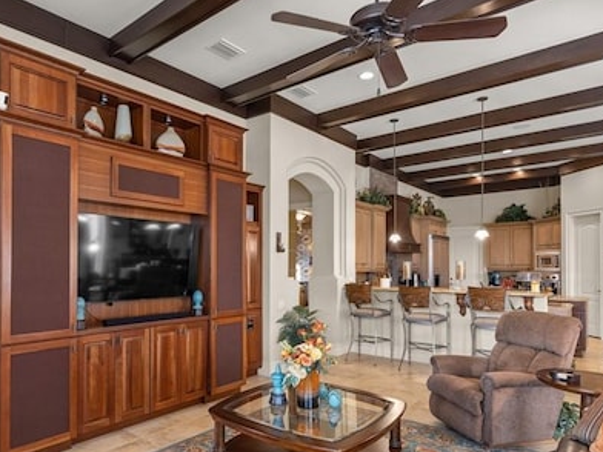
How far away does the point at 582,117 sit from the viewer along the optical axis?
6.83 metres

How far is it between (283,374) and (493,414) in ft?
5.72

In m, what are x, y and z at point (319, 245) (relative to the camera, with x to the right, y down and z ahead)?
(0.26, 0.34, 7.09)

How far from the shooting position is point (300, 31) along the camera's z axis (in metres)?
4.16

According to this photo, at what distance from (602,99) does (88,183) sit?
588 centimetres

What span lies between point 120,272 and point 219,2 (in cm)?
239

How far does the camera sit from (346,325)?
693cm

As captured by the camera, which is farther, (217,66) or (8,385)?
(217,66)

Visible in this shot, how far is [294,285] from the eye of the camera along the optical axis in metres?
5.92

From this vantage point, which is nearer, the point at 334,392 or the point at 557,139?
the point at 334,392

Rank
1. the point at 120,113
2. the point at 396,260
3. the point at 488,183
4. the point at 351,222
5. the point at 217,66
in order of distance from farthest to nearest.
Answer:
the point at 488,183
the point at 396,260
the point at 351,222
the point at 217,66
the point at 120,113

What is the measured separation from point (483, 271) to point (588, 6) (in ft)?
26.3

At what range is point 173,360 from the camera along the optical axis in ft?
12.6

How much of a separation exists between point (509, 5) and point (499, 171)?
6714 millimetres

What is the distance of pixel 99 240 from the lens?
11.5ft

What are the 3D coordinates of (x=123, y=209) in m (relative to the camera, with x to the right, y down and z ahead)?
(-1.69, -0.15, 3.86)

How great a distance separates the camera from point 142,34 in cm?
377

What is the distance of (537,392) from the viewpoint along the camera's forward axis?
11.2 feet

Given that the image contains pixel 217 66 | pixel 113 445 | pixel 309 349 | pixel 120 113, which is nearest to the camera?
pixel 309 349

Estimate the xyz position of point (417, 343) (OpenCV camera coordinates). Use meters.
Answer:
(1.73, 1.80, 6.47)

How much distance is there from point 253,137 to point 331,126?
4.15 ft

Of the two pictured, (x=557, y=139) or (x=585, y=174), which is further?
(x=585, y=174)

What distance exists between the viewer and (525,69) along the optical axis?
188 inches
